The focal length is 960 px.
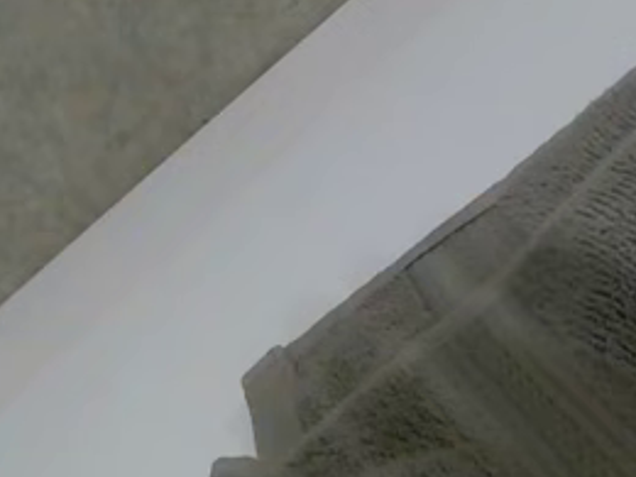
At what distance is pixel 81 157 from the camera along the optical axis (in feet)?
2.057

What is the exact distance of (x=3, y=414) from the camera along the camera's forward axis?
47.9cm

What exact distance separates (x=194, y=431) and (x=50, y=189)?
1.089 feet

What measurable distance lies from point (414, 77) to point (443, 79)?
0.092 ft

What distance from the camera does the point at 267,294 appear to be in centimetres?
38.1

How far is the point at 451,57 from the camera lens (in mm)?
440

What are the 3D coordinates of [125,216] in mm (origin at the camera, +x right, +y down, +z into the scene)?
(-116, -14, 597)

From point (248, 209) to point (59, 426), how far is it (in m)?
0.129

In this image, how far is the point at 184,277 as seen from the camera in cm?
45.4

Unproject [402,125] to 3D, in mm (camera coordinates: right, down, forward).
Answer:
(37, -49, 415)

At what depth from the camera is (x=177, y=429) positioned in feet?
1.142

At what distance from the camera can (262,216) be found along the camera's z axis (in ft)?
1.456

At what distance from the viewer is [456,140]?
37.0 cm

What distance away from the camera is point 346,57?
546 mm

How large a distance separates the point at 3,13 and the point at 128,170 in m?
0.124

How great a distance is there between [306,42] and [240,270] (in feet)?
0.844

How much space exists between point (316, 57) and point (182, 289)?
0.204m

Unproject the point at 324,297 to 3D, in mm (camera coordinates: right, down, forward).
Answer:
(3, 21, 348)
